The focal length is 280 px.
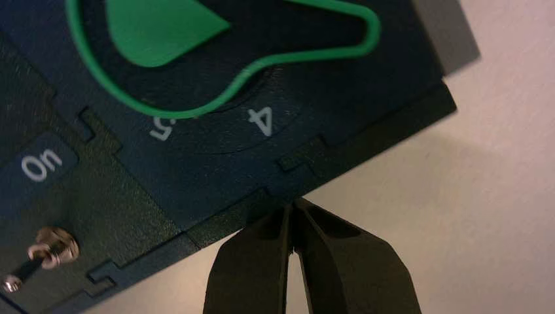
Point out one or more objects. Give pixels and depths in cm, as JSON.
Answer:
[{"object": "green knob", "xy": [170, 29], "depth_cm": 7.4}]

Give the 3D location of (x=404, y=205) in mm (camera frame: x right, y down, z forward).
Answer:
(87, 32, 187)

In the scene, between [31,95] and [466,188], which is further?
[466,188]

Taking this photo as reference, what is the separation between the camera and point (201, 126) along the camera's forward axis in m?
0.085

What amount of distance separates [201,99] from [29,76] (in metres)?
0.053

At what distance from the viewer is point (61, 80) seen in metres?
0.082

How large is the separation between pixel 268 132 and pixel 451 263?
7.60 inches

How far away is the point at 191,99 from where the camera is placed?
0.081m

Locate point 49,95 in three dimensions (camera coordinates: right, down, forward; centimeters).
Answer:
(-6.9, -1.9, 8.4)

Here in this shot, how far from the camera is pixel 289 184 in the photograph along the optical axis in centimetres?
9.0

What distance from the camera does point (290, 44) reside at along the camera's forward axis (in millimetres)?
75

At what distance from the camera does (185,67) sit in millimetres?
78

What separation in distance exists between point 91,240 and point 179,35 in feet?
0.271

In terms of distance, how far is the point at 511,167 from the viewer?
17.1cm

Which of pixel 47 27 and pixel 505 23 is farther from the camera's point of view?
pixel 505 23

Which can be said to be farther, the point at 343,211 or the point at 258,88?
the point at 343,211

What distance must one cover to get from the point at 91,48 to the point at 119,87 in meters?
0.012

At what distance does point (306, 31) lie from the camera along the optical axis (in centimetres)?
7.3
